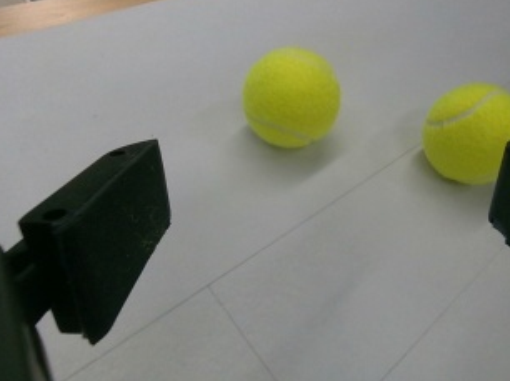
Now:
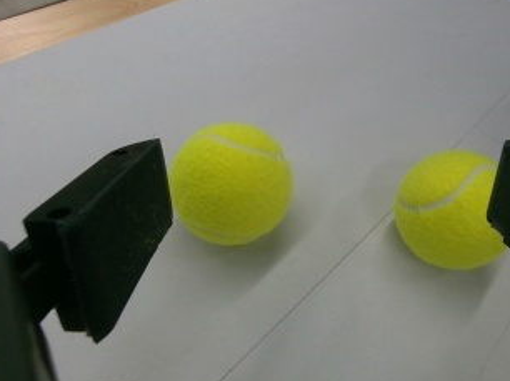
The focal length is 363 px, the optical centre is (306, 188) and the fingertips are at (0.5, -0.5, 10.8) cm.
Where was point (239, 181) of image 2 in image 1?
[303, 83]
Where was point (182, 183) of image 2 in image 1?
[258, 84]
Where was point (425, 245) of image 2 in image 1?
[447, 153]
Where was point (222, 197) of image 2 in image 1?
[289, 93]
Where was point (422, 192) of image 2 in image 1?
[447, 109]
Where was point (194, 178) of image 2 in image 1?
[268, 79]
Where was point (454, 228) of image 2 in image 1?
[472, 135]
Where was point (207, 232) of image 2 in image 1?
[271, 125]
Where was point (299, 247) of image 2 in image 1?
[339, 161]
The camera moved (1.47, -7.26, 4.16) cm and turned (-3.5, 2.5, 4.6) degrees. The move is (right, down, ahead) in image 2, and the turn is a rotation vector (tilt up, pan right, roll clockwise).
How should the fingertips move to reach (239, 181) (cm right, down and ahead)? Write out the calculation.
In image 1: (303, 83)
Lens distortion: small
Without the rotation = (303, 83) rotated by (3.5, -2.5, -4.6) degrees = (277, 60)
Shift in y = 60 - 181 = -121 px
Pixels from centre = 60 - 188 = -128 px
Depth = (focal length × move down - pixels from centre × move ahead) / shift = (363 × (-7.26) - (-128) × 4.16) / (-121) = (-2635.38 - (-532.48)) / (-121) = -2102.9 / (-121) = 17.4 cm
Right of the camera = (x - centre x) × depth / focal length = (239 - 306) × 17.4 / 363 = -3.2 cm
Down from the camera = (y - centre y) × depth / focal length = (181 - 188) × 17.4 / 363 = -0.3 cm
From the fingertips = (right, down, depth) - fingertips = (-3.2, -0.3, 17.4) - (0.5, -0.5, 10.8) = (-3.7, 0.2, 6.6) cm
If I closed now, would that point be between the fingertips? no
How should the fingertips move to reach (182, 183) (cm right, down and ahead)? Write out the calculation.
In image 1: (258, 84)
Lens distortion: small
Without the rotation = (258, 84) rotated by (3.5, -2.5, -4.6) degrees = (231, 64)
Shift in y = 64 - 183 = -119 px
Pixels from centre = 64 - 188 = -124 px
Depth = (focal length × move down - pixels from centre × move ahead) / shift = (363 × (-7.26) - (-124) × 4.16) / (-119) = (-2635.38 - (-515.84)) / (-119) = -2119.54 / (-119) = 17.8 cm
Right of the camera = (x - centre x) × depth / focal length = (182 - 306) × 17.8 / 363 = -6.1 cm
Down from the camera = (y - centre y) × depth / focal length = (183 - 188) × 17.8 / 363 = -0.2 cm
From the fingertips = (right, down, depth) - fingertips = (-6.1, -0.2, 17.8) - (0.5, -0.5, 10.8) = (-6.6, 0.3, 7.0) cm
If I closed now, would that point be between the fingertips? no
